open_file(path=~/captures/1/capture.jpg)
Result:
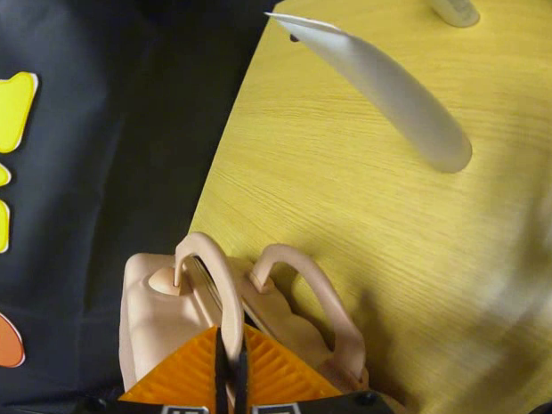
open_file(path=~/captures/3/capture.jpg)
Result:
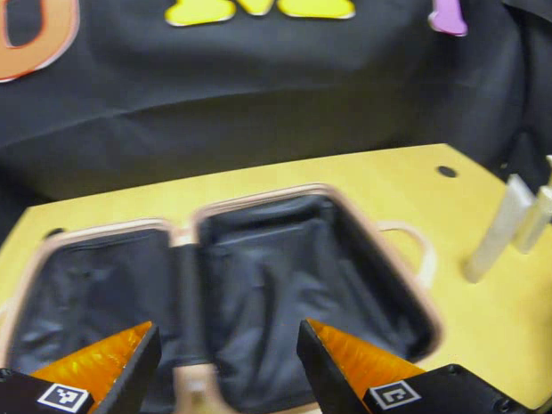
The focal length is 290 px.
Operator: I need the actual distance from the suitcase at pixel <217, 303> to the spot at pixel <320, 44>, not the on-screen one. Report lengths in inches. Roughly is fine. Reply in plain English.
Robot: Straight-line distance, the suitcase at pixel <217, 303> to the spot at pixel <320, 44>: 20 inches.
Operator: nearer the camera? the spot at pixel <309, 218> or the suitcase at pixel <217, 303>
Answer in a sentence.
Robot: Comparing the spot at pixel <309, 218> and the suitcase at pixel <217, 303>, the smaller distance from the camera belongs to the suitcase at pixel <217, 303>.
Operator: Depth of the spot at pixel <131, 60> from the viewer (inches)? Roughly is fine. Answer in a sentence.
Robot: The distance between the lens and the spot at pixel <131, 60> is 15 inches.
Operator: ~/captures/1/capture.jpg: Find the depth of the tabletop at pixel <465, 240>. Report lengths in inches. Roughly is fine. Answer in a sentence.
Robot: From where the picture was taken, the tabletop at pixel <465, 240> is about 7 inches away.
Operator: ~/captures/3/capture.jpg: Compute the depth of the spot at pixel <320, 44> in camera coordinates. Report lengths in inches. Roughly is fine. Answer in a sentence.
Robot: The scene depth at the spot at pixel <320, 44> is 17 inches.
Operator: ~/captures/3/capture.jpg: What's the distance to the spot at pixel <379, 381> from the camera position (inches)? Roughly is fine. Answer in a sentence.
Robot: The spot at pixel <379, 381> lies at roughly 3 inches from the camera.
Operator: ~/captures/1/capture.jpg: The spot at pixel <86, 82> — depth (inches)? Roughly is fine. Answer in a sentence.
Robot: The camera sees the spot at pixel <86, 82> at a depth of 13 inches.
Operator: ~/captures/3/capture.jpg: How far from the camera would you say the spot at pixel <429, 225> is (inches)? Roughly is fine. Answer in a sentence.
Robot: In camera coordinates, the spot at pixel <429, 225> has a depth of 17 inches.
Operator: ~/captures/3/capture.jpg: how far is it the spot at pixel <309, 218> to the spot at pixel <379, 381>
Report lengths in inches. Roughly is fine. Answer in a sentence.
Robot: A string stretched from the spot at pixel <309, 218> to the spot at pixel <379, 381> would measure 13 inches.
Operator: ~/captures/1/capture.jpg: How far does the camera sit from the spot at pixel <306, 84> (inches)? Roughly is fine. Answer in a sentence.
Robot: The depth of the spot at pixel <306, 84> is 14 inches.
